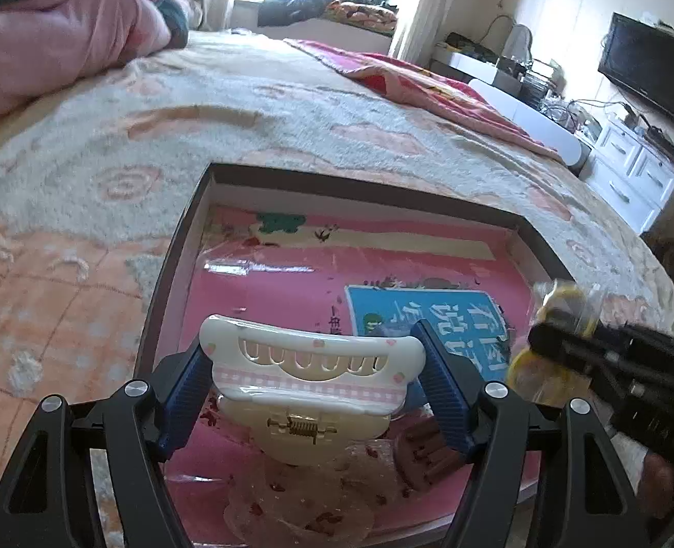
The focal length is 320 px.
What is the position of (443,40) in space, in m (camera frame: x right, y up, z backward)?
(1.043, 2.110, -2.220)

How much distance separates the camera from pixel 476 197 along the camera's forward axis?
0.379 m

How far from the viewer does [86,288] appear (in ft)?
0.476

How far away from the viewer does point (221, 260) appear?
0.611ft

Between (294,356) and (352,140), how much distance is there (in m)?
0.352

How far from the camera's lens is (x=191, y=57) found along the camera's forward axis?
0.618 meters

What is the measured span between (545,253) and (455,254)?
9.9 cm

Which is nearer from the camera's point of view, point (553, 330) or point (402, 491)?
point (402, 491)

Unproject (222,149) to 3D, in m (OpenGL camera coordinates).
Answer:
(-0.118, 0.129, -0.297)

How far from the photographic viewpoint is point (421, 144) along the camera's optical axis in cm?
45.9

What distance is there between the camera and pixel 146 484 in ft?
0.140

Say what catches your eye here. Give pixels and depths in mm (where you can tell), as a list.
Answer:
- shallow dark-rimmed tray (171, 270): 134 mm
- bed (58, 188): 189 mm
- red-pink blanket (423, 85)
- pink quilt (33, 54)
- hair clip (315, 373): 97 mm

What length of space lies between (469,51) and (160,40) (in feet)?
8.625

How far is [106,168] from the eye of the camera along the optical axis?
22.9 centimetres

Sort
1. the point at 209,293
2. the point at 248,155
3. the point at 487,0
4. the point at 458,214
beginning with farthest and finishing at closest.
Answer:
1. the point at 487,0
2. the point at 248,155
3. the point at 458,214
4. the point at 209,293

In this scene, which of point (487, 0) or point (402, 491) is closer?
point (402, 491)

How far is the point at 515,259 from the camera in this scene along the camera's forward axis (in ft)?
0.937

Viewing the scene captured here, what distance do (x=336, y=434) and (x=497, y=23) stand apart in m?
3.323
